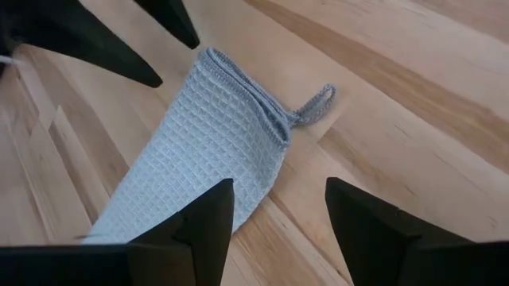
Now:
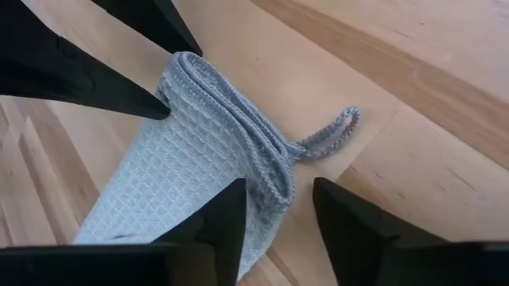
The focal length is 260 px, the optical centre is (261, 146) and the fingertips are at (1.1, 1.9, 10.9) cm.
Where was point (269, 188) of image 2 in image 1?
[274, 135]
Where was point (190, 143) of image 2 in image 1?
[212, 115]
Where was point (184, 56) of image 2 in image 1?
[210, 49]
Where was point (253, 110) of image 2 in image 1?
[261, 89]
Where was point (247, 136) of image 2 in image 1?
[258, 104]
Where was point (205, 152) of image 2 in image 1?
[224, 121]
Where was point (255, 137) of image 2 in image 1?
[264, 106]
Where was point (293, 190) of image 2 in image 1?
[290, 138]
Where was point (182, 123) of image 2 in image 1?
[207, 100]
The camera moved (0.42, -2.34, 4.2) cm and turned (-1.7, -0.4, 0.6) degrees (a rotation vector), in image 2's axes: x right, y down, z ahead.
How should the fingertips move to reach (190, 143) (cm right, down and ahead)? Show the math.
In image 1: (212, 115)
Lens distortion: small
With the camera's turn undone = (212, 115) rotated by (1.7, 0.4, -0.6) degrees = (213, 108)
Parallax in y = 108 - 143 = -35 px
Pixels from centre = 108 - 146 = -38 px
Depth = (focal length * move down - pixels from centre * move ahead) / parallax = (260 * (-2.34) - (-38) * 4.2) / (-35) = (-608.4 - (-159.6)) / (-35) = -448.8 / (-35) = 12.8 cm
Right of the camera = (x - centre x) * depth / focal length = (190 - 261) * 12.8 / 260 = -3.5 cm
Down from the camera = (y - centre y) * depth / focal length = (143 - 146) * 12.8 / 260 = -0.1 cm
From the fingertips = (right, down, depth) - fingertips = (-3.5, -0.1, 12.8) - (1.1, 1.9, 10.9) = (-4.6, -2.0, 1.9) cm
Between the fingers? no
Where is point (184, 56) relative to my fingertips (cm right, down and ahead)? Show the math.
In image 1: (210, 49)
Lens distortion: small
With the camera's turn undone = (210, 49) rotated by (1.7, 0.4, -0.6) degrees = (210, 41)
Parallax in x = 210 - 184 = 26 px
Pixels from centre = 210 - 261 = -51 px
Depth = (focal length * move right - pixels from centre * move ahead) / parallax = (260 * 0.42 - (-51) * 4.2) / 26 = (109.2 - (-214.2)) / 26 = 323.4 / 26 = 12.4 cm
Right of the camera = (x - centre x) * depth / focal length = (184 - 261) * 12.4 / 260 = -3.7 cm
Down from the camera = (y - centre y) * depth / focal length = (56 - 146) * 12.4 / 260 = -4.3 cm
From the fingertips = (right, down, depth) - fingertips = (-3.7, -4.3, 12.4) - (1.1, 1.9, 10.9) = (-4.8, -6.2, 1.5) cm
Between the fingers? no
